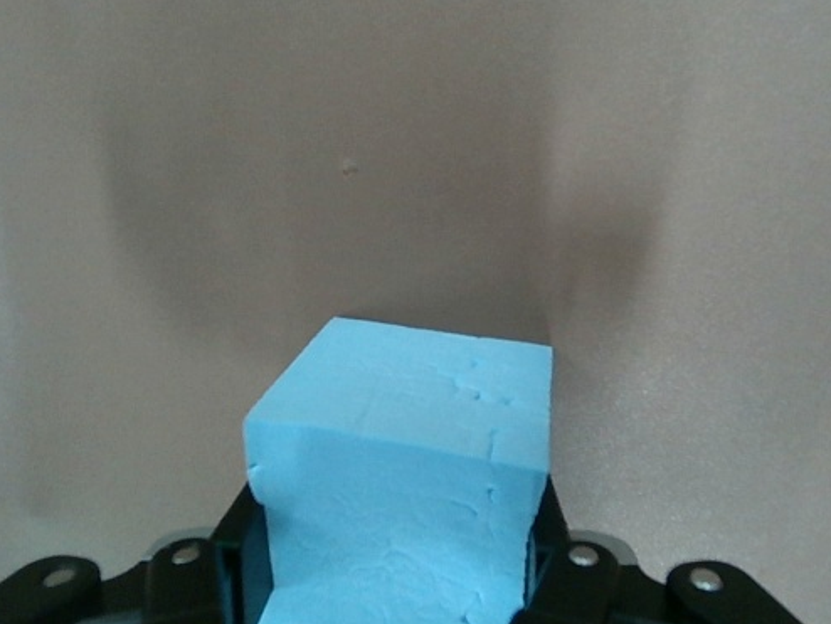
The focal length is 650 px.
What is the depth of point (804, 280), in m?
0.16
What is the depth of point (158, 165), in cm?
17.8
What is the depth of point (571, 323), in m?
0.17
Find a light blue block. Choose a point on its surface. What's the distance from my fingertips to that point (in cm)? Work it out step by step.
Where the fingertips would meet: at (401, 519), depth ≈ 16.4 cm
Light blue block: at (397, 443), depth ≈ 12.5 cm
Forward = object depth − fingertip depth = 12.5 − 16.4 = -3.9 cm
Right of the fingertips ≈ 0.2 cm
Down from the fingertips ≈ -3.0 cm
Straight-line distance = √(forward² + right² + down²) = √((-3.9)² + 0.2² + (-3.0)²) = 4.9 cm
